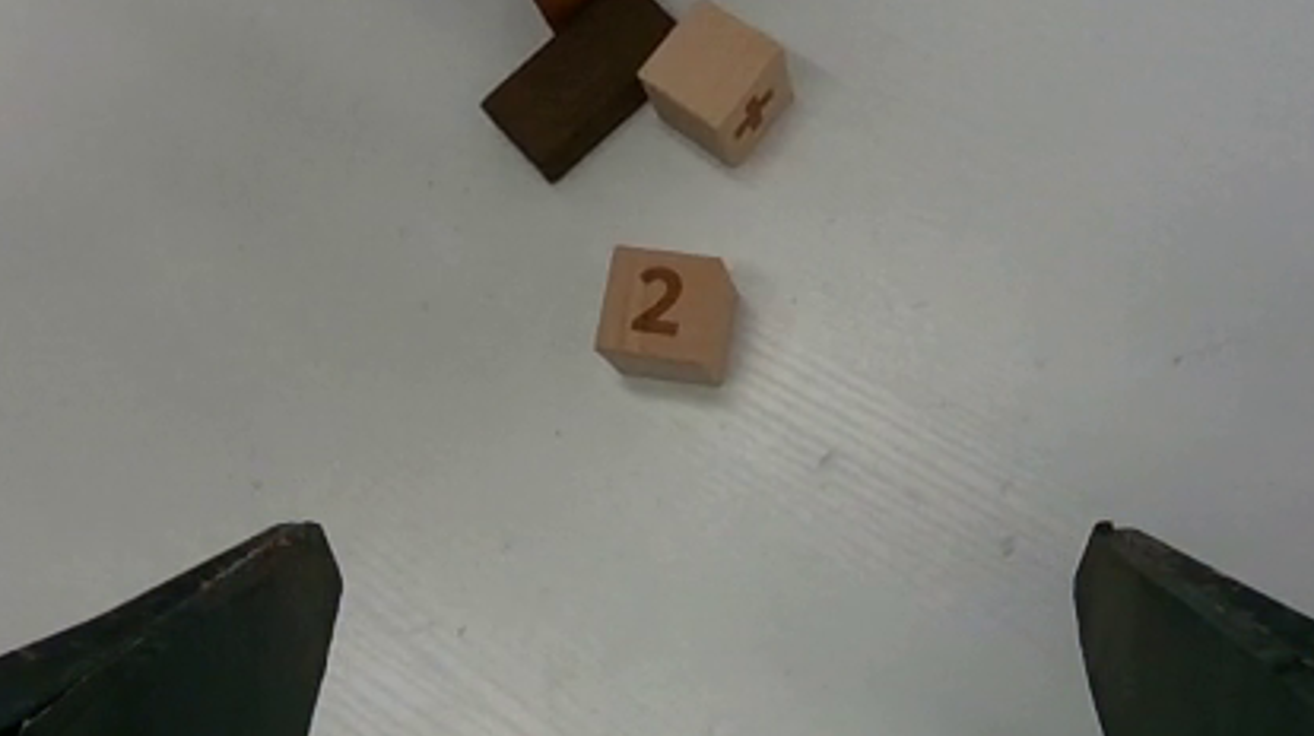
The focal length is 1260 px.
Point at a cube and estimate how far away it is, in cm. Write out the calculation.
Location: (718, 80)
Endpoints: (667, 41), (774, 121)
Size in pixels = sqrt((774 - 667)**2 + (121 - 41)**2) = 134 px
Physical size ~ 3.8 cm
Depth = focal length * physical size / size in pixels = 1260 * 3.8 / 134 = 35.7 cm
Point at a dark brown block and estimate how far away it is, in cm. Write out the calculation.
Location: (576, 90)
Endpoints: (519, 145), (661, 9)
Size in pixels = sqrt((661 - 519)**2 + (145 - 9)**2) = 197 px
Physical size ~ 5.8 cm
Depth = focal length * physical size / size in pixels = 1260 * 5.8 / 197 = 37.1 cm
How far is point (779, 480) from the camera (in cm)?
34.6
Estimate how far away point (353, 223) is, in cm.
38.5
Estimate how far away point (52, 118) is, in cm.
41.3
